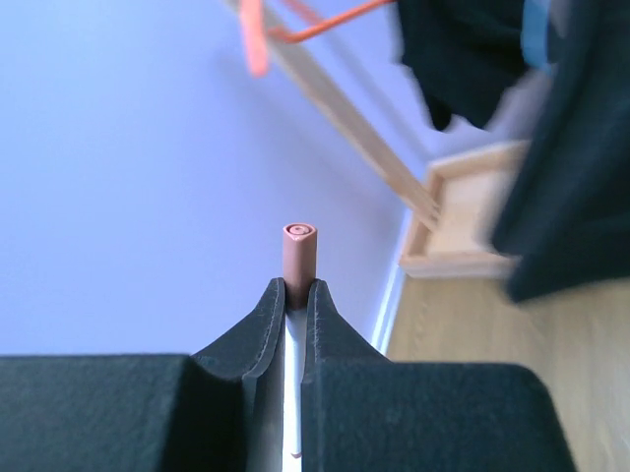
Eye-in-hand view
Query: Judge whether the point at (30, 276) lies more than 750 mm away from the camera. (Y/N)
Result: N
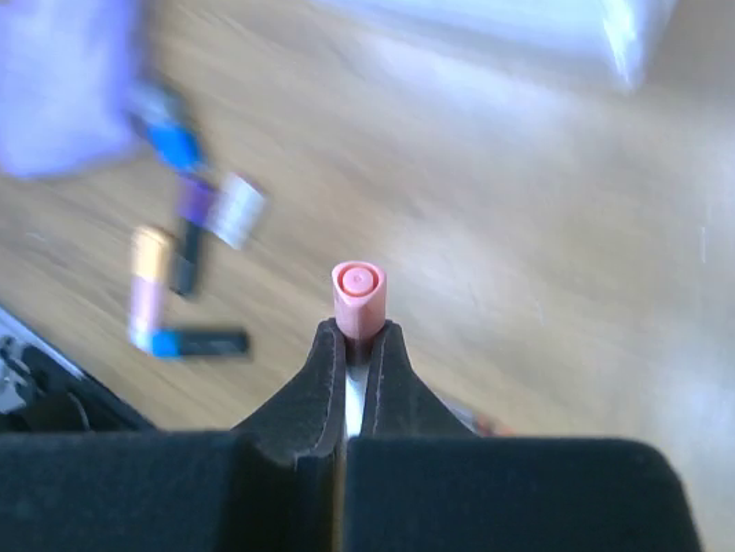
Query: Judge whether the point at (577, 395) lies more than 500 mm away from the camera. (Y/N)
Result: N
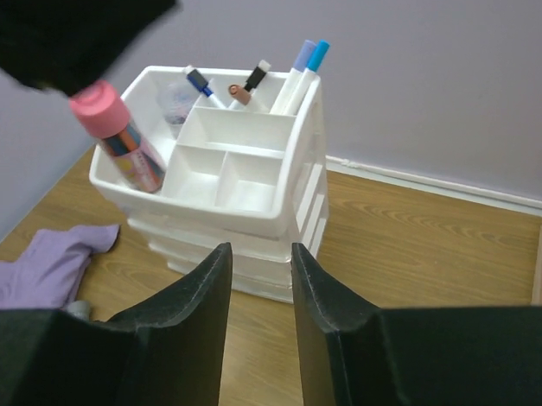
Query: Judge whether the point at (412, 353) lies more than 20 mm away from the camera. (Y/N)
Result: Y
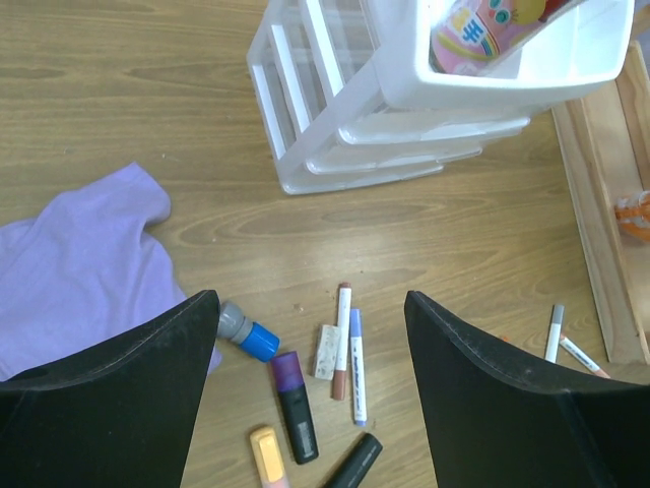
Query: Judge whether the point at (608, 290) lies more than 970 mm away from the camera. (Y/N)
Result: N
